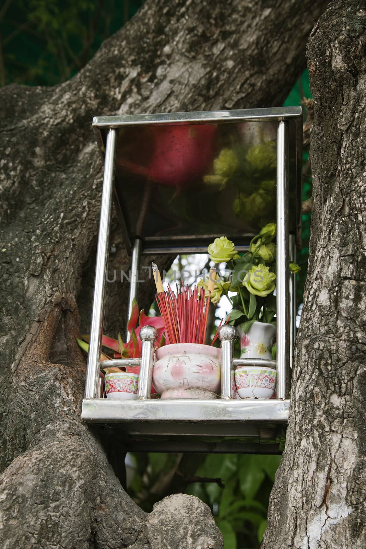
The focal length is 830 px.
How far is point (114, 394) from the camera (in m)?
1.241
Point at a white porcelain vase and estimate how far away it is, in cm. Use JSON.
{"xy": [254, 373], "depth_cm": 120.0}
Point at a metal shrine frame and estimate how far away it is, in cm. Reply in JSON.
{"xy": [196, 414], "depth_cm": 116.6}
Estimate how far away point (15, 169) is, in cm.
162.7
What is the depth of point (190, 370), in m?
1.204
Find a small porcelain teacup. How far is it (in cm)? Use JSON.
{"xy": [255, 381], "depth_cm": 119.6}
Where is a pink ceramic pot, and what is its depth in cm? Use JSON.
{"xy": [187, 371], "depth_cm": 120.3}
